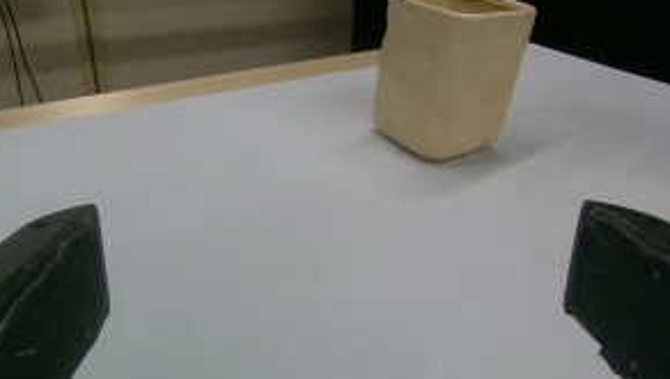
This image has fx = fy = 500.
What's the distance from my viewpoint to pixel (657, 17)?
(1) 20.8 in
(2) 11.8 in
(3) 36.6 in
3
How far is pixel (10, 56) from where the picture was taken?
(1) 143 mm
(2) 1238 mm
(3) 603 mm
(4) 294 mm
2
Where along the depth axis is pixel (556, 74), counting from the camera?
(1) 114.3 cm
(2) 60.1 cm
2
